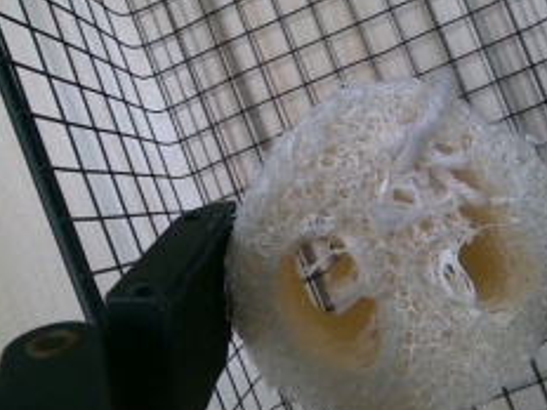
- From where this photo was taken, how far away is the loofah near (401,258)? [centimetres] Just the number.
= 7.1
- Judging by depth only, is point (439,34) nearer to the viewer than point (48,286)?
= yes
- How far does point (156,71) lie from the point of view of this shot? [centimetres] Just the number.
= 20.2
- From where this photo was taken, how far away is point (192,354)? [centimetres] Just the number.
= 7.5
- Which one is farther, camera-wise: point (201,269) or point (111,279)?
= point (111,279)
- Is distance camera to point (404,246) smaller than 10 cm?
= yes
- What is the distance between point (156,71) and the loofah near (401,258), measured point to point? [centimetres] Just the number.
= 15.6
